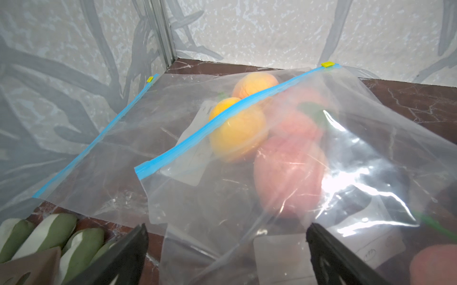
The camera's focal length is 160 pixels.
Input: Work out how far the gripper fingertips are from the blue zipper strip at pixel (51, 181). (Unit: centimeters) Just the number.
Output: 24.9
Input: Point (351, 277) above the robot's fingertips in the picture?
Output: no
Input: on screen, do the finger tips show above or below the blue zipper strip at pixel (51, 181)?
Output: below
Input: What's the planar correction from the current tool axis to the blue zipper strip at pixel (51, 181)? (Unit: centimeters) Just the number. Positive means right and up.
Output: (-22.4, -4.6)
